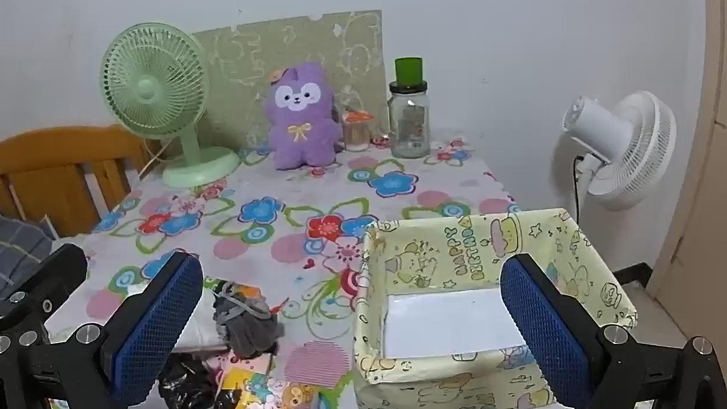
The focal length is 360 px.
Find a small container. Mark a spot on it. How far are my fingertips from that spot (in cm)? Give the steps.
Where the fingertips would meet: at (353, 253), depth ~ 12.9 cm
Small container: at (410, 141), depth ~ 68.1 cm
Ahead = object depth - fingertip depth = 68.1 - 12.9 = 55.2 cm
Right of the fingertips ~ 11.3 cm
Down from the fingertips ~ -5.9 cm
Total distance = sqrt(ahead**2 + right**2 + down**2) = sqrt(55.2**2 + 11.3**2 + (-5.9)**2) = 56.7 cm
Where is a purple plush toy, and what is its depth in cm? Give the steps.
Position in the image: (299, 104)
Opposite edges: (269, 119), (331, 112)
Size in the image = sqrt((331 - 269)**2 + (119 - 112)**2) = 62 px
Real size ~ 12.5 cm
Distance = focal length * real size / size in the image = 360 * 12.5 / 62 = 72.6 cm
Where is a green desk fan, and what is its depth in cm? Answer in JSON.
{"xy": [153, 75], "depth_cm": 53.8}
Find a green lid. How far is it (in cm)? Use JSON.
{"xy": [407, 67], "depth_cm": 64.1}
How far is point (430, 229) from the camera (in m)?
0.318
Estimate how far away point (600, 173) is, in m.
0.685
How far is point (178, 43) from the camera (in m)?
0.537
